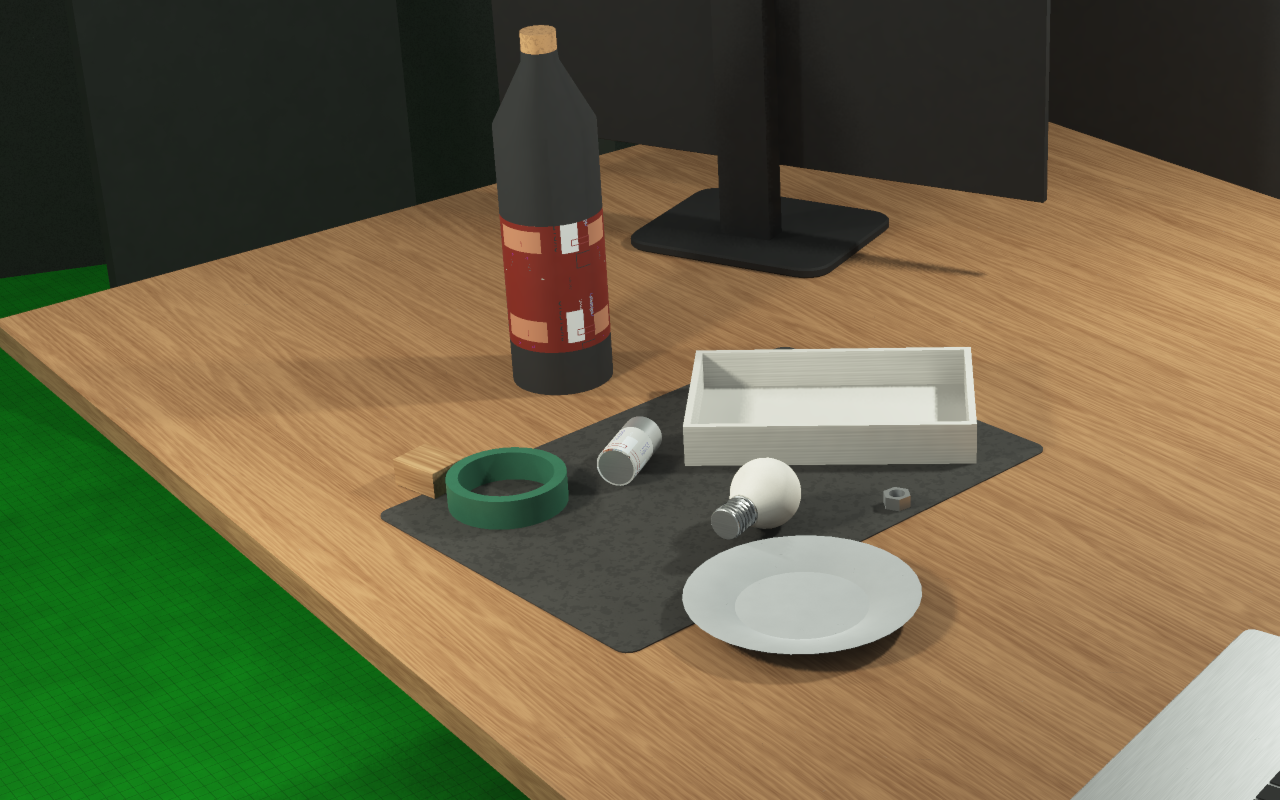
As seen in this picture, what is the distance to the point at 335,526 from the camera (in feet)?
6.140

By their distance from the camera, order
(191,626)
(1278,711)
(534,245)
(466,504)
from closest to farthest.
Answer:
(1278,711)
(466,504)
(534,245)
(191,626)

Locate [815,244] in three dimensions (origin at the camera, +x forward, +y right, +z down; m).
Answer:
(2.331, 0.170, -0.151)

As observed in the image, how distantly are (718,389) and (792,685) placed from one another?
1.560 ft

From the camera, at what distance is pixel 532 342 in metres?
2.055

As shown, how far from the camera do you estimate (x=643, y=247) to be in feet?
7.750

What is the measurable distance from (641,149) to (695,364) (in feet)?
2.194

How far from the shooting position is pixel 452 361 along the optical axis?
84.58 inches

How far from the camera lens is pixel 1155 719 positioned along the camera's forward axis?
1540mm

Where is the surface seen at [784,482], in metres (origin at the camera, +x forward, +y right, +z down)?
(1.799, 0.108, 0.062)

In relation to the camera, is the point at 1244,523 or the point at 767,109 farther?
the point at 767,109

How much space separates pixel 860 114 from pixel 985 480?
51.5cm

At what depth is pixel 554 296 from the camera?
6.664ft

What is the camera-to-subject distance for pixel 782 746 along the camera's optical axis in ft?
5.108

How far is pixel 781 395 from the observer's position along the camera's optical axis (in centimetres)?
203.5

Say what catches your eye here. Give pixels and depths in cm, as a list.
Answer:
- block [425, 469]: 190.0 cm
- bottle [552, 225]: 200.4 cm

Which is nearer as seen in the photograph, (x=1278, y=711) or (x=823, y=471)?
(x=1278, y=711)

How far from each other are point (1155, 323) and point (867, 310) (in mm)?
258
